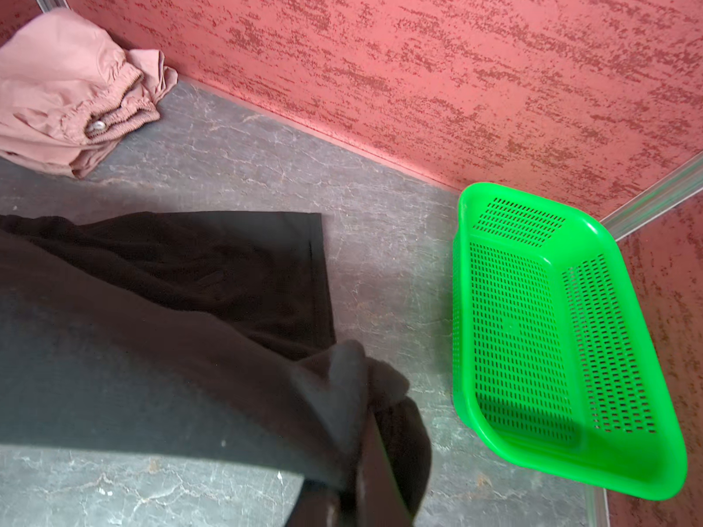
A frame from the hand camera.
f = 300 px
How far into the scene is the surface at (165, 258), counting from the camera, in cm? Approximately 40.3 cm
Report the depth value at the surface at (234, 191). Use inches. Approximately 19.8 in
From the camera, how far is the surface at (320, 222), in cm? Approximately 50.0 cm
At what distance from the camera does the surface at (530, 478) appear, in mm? Approximately 398 mm
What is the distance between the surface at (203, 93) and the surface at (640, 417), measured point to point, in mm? Approximately 867 mm
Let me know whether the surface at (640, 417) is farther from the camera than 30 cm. Yes
